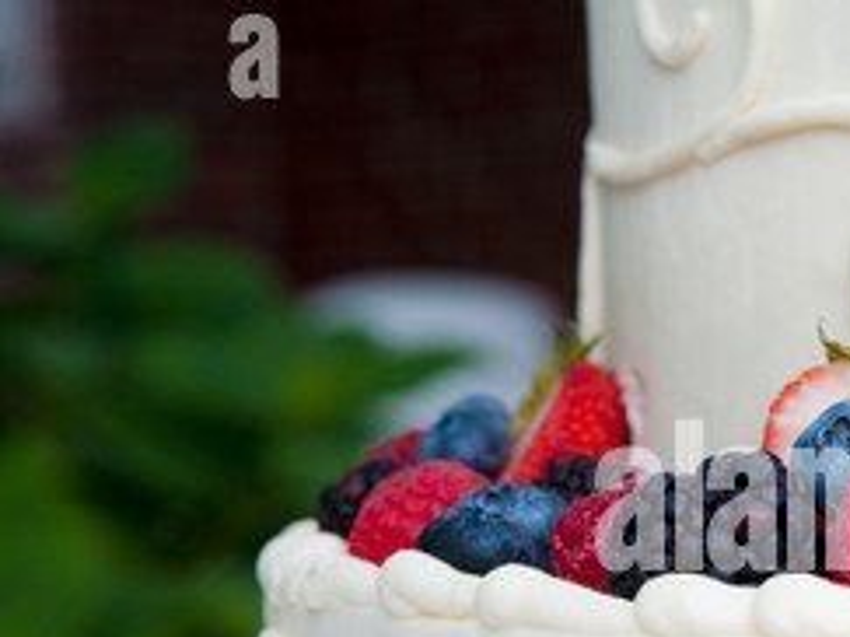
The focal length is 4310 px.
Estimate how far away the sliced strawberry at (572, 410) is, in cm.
61.4
